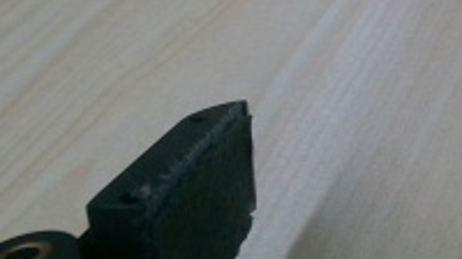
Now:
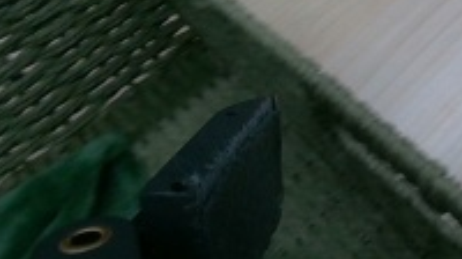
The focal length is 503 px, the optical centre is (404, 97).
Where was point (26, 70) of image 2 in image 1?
out of view
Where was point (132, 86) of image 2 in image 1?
out of view
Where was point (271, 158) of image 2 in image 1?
on the gripper
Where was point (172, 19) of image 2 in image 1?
out of view
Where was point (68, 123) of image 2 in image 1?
out of view
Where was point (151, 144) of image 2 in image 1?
out of view
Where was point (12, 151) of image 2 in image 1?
out of view
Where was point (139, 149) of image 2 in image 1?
out of view
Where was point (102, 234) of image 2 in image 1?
on the gripper
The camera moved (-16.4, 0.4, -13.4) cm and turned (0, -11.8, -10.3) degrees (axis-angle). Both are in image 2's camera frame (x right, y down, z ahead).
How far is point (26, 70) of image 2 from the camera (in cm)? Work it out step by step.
Match in image 1: out of view, so can't triangulate
Depth ≈ 24.2 cm
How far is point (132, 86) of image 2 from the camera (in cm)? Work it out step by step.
Match in image 1: out of view, so can't triangulate
Depth ≈ 28.9 cm
